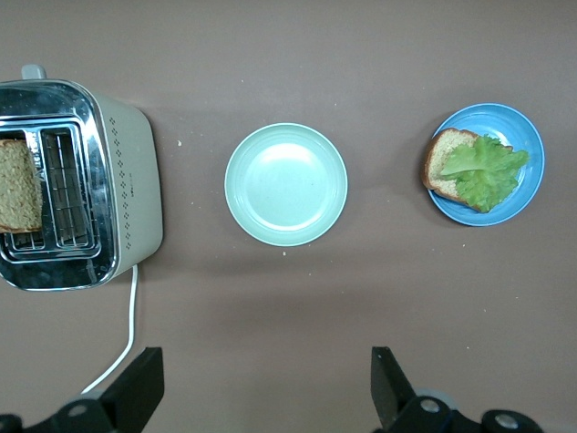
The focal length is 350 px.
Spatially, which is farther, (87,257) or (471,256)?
(471,256)

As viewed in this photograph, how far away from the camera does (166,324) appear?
624mm

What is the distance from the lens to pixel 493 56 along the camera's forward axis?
566 mm

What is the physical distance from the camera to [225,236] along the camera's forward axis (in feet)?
1.979

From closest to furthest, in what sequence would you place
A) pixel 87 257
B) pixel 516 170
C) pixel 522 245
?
pixel 87 257, pixel 516 170, pixel 522 245

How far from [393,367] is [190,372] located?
0.598 metres

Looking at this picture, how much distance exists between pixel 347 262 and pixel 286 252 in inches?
4.21

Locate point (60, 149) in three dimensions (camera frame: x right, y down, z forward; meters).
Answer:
(-0.275, -0.081, 0.425)

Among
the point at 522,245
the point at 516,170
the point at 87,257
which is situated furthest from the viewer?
the point at 522,245

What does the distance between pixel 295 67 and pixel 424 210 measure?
318 millimetres

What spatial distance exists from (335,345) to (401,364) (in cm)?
12.7

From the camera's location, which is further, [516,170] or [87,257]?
[516,170]

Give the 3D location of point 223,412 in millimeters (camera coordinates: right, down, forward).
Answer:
(-120, 364, 648)

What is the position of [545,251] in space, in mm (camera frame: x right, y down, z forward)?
(451, 61, 610)

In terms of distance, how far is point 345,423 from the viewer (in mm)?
653

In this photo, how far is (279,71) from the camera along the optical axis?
22.33 inches

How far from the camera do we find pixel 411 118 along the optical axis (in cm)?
57.9

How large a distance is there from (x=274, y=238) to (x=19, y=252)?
0.343m

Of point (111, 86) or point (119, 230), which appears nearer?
point (119, 230)

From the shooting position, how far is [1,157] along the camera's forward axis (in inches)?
15.34

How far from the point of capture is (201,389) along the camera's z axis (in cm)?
64.2

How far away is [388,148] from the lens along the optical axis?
0.585 m

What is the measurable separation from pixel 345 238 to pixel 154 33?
452mm
